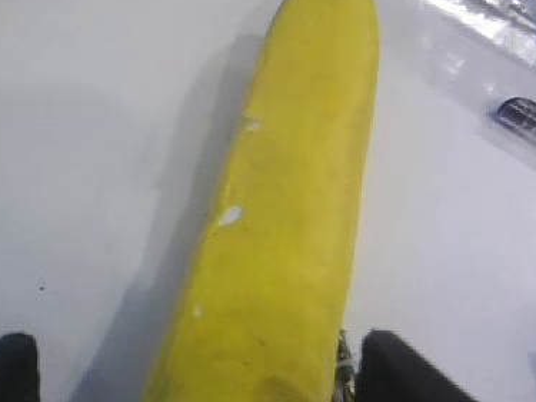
If I wanted my jaws lined up with the banana at <223, 395>, how far would I slide sideways? -> That's 5 millimetres to the right.
